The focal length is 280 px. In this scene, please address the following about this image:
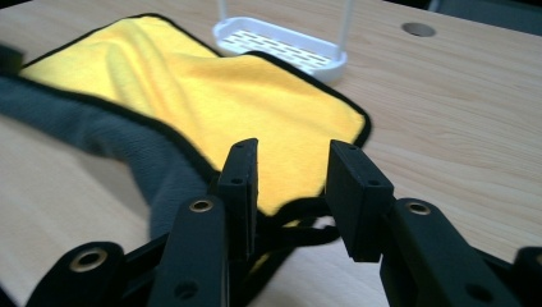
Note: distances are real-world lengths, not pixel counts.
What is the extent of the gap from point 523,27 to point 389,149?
1.564 metres

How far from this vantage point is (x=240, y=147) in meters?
0.099

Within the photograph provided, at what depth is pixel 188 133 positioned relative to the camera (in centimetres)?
25.1

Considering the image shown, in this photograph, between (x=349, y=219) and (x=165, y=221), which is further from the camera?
(x=165, y=221)

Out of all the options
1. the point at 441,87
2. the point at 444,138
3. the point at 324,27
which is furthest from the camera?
the point at 324,27

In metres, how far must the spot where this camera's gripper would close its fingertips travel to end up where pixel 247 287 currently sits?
0.091

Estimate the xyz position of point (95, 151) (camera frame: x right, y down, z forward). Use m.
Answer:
(-0.147, -0.001, 0.231)

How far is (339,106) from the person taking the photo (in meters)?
0.280

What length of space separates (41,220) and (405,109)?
0.324 m

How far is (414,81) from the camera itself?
0.318m

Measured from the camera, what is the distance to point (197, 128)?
0.842 feet

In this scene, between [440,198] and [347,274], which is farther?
[440,198]

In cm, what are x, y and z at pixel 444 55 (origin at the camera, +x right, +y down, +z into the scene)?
(22.8, -12.8, 36.2)

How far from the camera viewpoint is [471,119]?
274 mm

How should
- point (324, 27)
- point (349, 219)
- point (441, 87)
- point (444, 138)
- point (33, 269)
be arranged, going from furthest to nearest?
point (324, 27)
point (441, 87)
point (444, 138)
point (33, 269)
point (349, 219)

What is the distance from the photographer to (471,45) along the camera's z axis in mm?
382

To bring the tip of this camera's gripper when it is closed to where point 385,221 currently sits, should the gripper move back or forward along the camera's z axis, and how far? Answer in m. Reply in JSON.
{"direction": "back", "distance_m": 0.040}

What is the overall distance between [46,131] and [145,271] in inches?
9.94

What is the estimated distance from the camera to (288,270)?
0.565ft

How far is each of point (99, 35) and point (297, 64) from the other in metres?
0.261

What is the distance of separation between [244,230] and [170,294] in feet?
0.109

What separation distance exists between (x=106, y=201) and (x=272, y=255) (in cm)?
12.9

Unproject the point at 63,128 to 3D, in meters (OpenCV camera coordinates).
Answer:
(-0.178, -0.021, 0.236)

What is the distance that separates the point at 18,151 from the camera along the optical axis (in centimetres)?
23.3

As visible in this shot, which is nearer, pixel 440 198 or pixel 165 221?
pixel 165 221

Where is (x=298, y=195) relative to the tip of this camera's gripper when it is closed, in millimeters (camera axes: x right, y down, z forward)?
(12, 25, 98)

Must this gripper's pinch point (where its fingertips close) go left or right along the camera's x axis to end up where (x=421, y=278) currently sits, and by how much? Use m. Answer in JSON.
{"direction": "right", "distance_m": 0.020}
